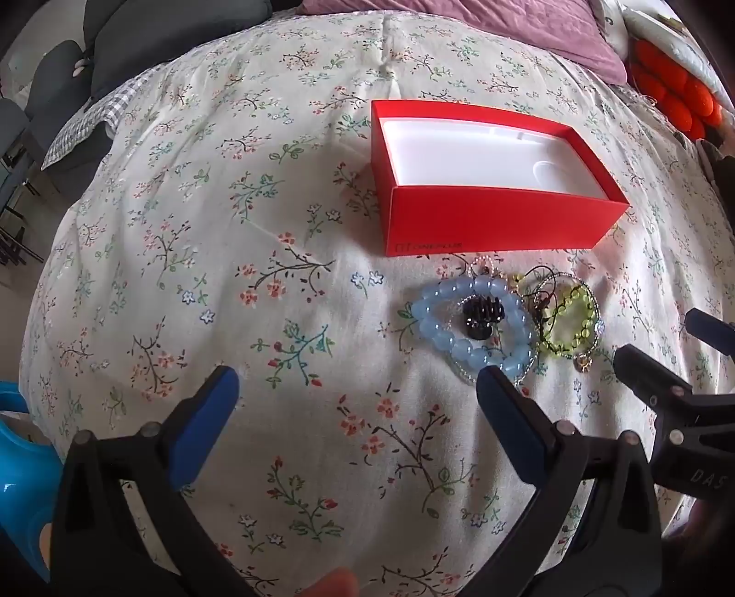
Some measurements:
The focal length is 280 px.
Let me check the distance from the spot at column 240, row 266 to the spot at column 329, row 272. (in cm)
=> ~5.7 centimeters
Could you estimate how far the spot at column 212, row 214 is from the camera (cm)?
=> ~18.8 centimeters
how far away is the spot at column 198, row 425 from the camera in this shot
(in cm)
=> ~6.9 centimeters
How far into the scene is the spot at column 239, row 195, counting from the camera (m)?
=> ~0.194 meters
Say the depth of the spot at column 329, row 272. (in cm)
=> ~16.3 centimeters
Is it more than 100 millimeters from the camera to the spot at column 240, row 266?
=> yep
